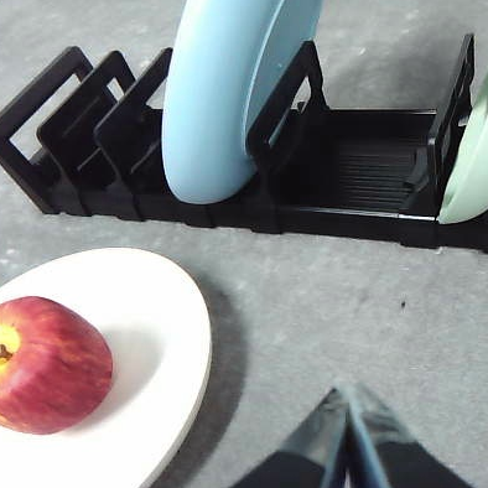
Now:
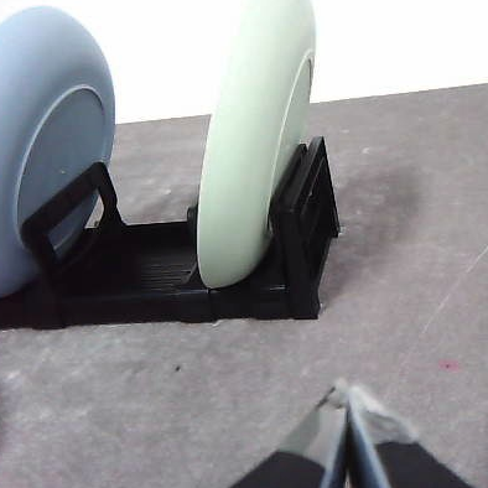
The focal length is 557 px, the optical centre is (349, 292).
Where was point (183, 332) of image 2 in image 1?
[403, 258]
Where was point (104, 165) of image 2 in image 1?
[313, 43]
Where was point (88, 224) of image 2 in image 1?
[293, 106]
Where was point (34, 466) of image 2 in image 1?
[280, 396]
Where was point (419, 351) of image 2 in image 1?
out of view
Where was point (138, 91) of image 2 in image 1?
out of view
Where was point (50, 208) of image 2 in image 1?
[269, 111]
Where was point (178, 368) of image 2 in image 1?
[404, 305]
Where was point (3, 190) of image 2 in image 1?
[235, 110]
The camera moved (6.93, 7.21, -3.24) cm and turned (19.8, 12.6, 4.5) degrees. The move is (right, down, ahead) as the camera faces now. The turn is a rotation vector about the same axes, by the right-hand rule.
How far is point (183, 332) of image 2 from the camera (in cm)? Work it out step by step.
Same point in image 1: (403, 258)
Lens distortion: small
Corrected for the turn = (403, 258) rotated by (-19.8, -12.6, -4.5) degrees = (283, 456)
Parallax in y = 456 − 332 = 124 px
Pixels from centre = 456 − 292 = 164 px
Depth = (focal length × move down − pixels from centre × move ahead) ÷ parallax = (557 × 7.21 − 164 × (-3.24)) ÷ 124 = (4015.97 − (-531.36)) ÷ 124 = 4547.33 ÷ 124 = 36.7 cm
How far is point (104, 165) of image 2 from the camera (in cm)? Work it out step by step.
Same point in image 1: (313, 43)
Lens distortion: small
Corrected for the turn = (313, 43) rotated by (-19.8, -12.6, -4.5) degrees = (182, 253)
Parallax in y = 253 − 165 = 88 px
Pixels from centre = 253 − 292 = -39 px
Depth = (focal length × move down − pixels from centre × move ahead) ÷ parallax = (557 × 7.21 − (-39) × (-3.24)) ÷ 88 = (4015.97 − 126.36) ÷ 88 = 3889.61 ÷ 88 = 44.2 cm
